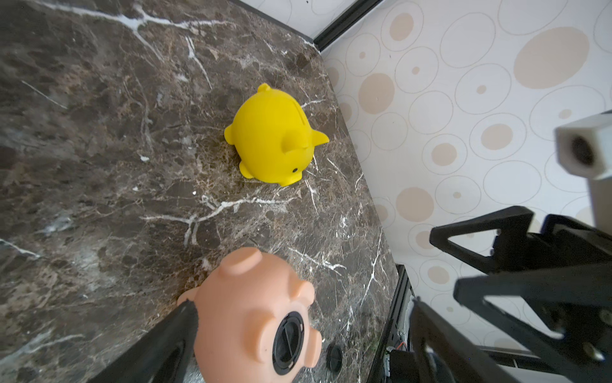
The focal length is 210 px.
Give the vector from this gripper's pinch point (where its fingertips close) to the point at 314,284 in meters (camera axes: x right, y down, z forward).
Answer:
(0.020, 0.098, 0.270)

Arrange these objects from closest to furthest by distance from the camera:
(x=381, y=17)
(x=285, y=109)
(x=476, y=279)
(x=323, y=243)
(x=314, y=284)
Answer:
(x=476, y=279), (x=285, y=109), (x=314, y=284), (x=323, y=243), (x=381, y=17)

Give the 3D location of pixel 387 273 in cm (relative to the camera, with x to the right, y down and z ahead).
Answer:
(23.9, 21.6, 60.4)

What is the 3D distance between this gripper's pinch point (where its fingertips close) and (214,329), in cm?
10.0

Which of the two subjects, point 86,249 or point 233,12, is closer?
point 86,249

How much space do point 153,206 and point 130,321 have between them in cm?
9.5

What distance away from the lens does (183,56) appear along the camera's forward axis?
0.919 ft

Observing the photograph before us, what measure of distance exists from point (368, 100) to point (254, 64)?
1.305ft

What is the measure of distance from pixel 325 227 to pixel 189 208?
26.4cm

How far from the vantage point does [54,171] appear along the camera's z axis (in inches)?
6.60

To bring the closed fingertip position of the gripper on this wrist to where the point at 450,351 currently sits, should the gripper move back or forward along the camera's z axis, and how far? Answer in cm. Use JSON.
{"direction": "back", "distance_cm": 2.6}

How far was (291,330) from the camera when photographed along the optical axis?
188mm

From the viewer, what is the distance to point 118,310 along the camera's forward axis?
6.92 inches

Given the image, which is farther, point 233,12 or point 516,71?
point 516,71

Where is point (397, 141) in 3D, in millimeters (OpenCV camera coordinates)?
(284, -141, 641)

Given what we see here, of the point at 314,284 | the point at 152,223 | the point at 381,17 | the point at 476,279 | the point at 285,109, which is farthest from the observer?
the point at 381,17

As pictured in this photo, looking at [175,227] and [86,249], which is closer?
[86,249]

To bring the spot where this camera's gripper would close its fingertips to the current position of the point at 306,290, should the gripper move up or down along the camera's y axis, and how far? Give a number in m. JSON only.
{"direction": "down", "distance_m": 0.034}

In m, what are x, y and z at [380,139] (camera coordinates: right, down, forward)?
(0.242, -0.151, 0.665)

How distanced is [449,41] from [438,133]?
0.668 feet

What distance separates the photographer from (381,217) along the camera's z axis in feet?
2.386

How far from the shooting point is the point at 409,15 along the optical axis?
0.552m

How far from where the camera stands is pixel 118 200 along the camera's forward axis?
0.193 metres

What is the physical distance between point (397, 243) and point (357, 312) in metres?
0.352

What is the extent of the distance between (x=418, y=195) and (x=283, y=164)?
0.539 meters

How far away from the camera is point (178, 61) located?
0.273 m

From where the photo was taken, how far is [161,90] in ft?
0.812
